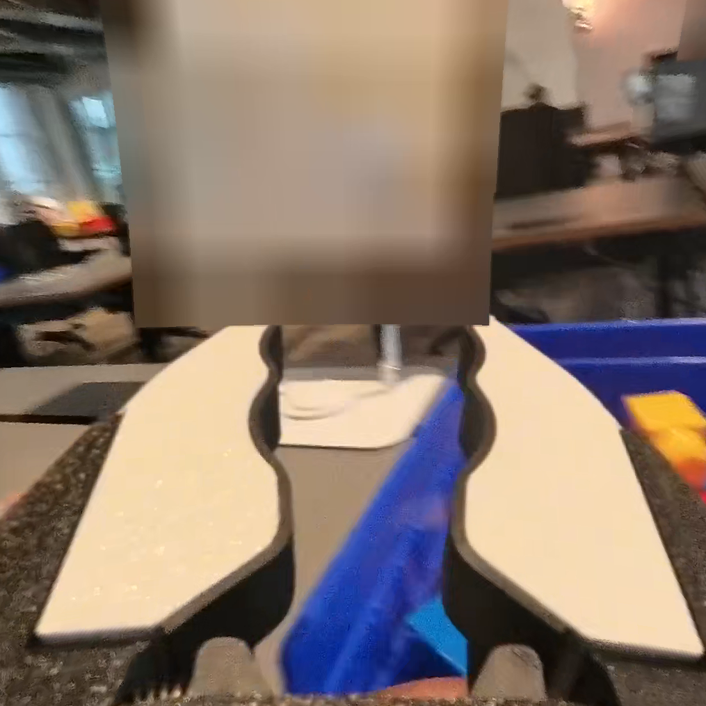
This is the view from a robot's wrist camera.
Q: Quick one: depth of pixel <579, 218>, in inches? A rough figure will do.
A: 63 inches
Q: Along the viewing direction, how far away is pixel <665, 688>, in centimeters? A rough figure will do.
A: 6 centimeters
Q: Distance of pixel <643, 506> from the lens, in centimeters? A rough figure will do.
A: 7 centimeters
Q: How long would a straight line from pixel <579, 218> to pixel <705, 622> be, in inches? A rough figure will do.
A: 68 inches
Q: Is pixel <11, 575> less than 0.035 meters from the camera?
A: no
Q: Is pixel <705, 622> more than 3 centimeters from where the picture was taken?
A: yes
